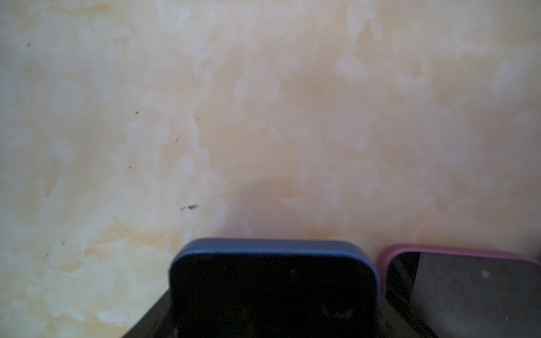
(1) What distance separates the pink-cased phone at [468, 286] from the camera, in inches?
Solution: 3.3
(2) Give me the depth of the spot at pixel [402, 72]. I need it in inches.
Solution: 4.0
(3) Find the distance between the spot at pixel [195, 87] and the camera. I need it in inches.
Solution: 4.3
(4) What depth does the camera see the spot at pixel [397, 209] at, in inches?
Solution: 3.9
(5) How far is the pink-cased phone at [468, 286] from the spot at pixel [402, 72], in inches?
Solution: 4.0
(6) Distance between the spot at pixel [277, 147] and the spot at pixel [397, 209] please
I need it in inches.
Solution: 2.7
